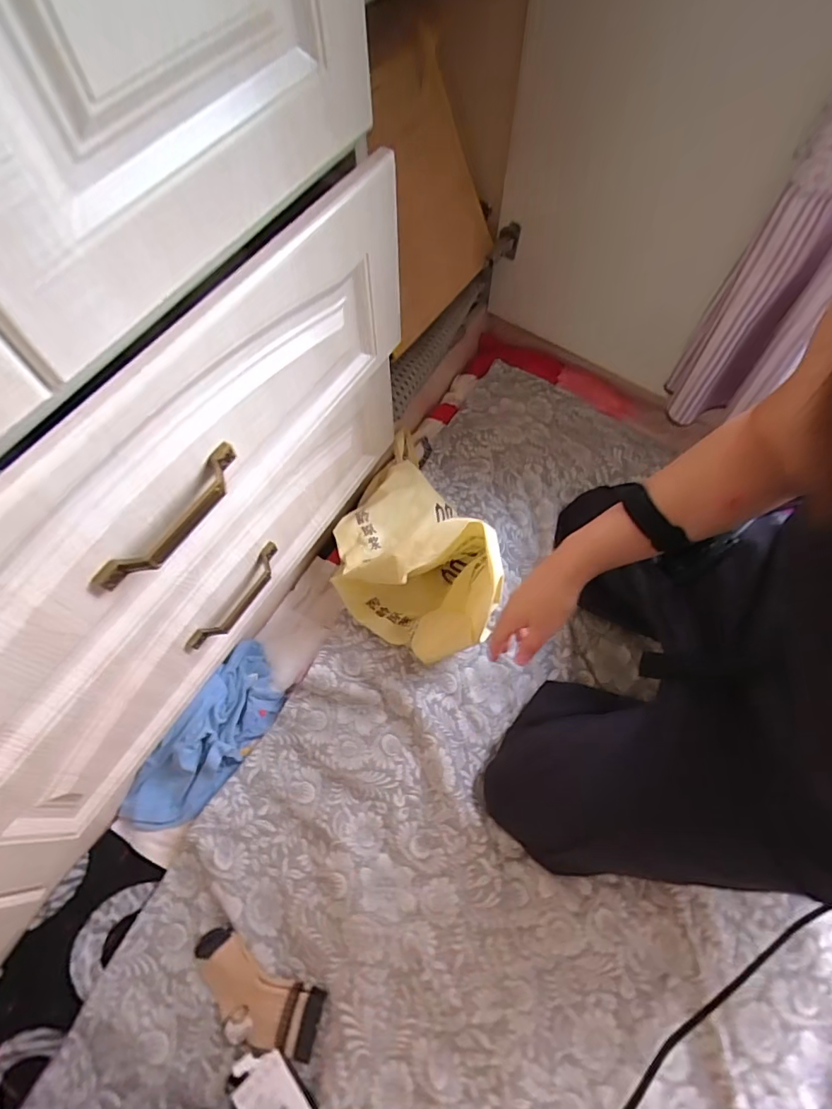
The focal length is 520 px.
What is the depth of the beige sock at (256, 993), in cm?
58.8
